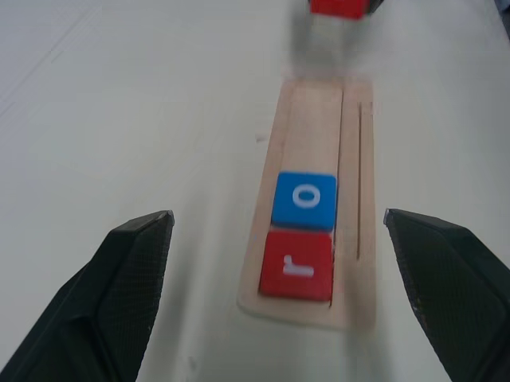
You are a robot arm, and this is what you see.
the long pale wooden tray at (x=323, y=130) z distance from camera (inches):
7
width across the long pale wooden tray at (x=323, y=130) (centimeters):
6
